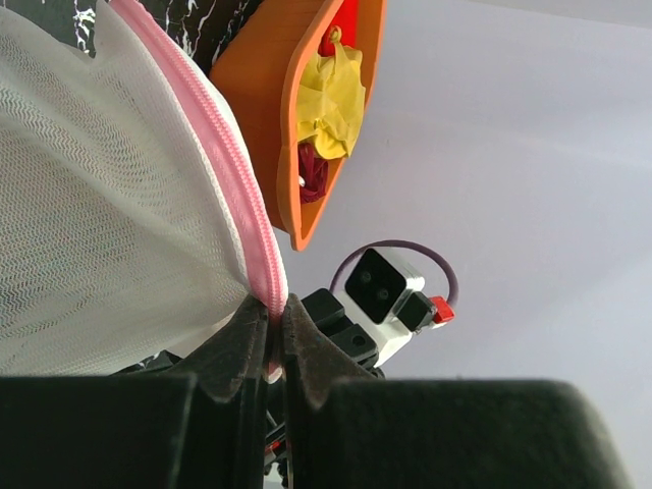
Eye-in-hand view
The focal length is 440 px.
Prompt: What's the distance between the point at (493, 302) and the point at (576, 220) in inches?
Response: 7.4 in

Prompt: What is the distance between the camera and the point at (576, 220) in inches?
Response: 29.8 in

Prompt: Depth-wise, which is further back, the point at (359, 226) or the point at (366, 34)?
Response: The point at (359, 226)

Prompt: Estimate depth: the point at (543, 201). Answer in inches.
Response: 30.2 in

Prompt: Depth of the point at (77, 249) from the viewer in inches?
Response: 6.2 in

Prompt: Of the point at (329, 358) and the point at (493, 302), which lies nearer to the camera?
Response: The point at (329, 358)

